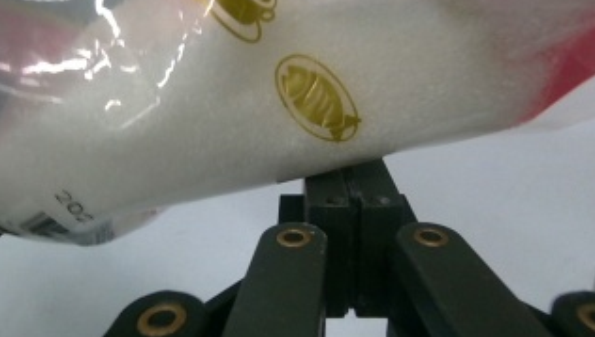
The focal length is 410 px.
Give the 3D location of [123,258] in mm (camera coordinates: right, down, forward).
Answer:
(-125, 65, 298)

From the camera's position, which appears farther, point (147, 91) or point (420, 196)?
point (420, 196)

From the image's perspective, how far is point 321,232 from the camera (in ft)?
0.245

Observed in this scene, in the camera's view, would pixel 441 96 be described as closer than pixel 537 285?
Yes

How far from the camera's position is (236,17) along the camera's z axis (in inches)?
3.04

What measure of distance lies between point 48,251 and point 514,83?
368 millimetres

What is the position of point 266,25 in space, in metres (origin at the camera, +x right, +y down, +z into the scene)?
(-0.006, -0.028, 0.078)

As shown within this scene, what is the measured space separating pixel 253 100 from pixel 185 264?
0.704ft

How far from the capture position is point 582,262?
177 millimetres

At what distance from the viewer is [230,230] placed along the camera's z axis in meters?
0.276

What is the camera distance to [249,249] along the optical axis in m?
0.258

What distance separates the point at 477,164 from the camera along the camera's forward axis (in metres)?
0.235

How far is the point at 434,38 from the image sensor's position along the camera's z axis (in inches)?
3.13

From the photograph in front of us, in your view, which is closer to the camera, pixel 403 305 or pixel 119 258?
pixel 403 305

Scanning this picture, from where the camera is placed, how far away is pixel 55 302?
294 mm

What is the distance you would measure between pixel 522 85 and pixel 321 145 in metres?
0.044

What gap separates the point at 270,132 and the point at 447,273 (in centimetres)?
4.2

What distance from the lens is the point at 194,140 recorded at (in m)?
0.082

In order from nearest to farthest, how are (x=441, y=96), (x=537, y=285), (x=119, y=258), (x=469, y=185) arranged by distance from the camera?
1. (x=441, y=96)
2. (x=537, y=285)
3. (x=469, y=185)
4. (x=119, y=258)

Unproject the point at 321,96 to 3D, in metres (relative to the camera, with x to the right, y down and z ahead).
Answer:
(0.005, -0.014, 0.082)

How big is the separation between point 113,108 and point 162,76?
0.012 meters

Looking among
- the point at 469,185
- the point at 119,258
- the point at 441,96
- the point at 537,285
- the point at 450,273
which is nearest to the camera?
the point at 450,273

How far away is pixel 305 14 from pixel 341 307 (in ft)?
0.193
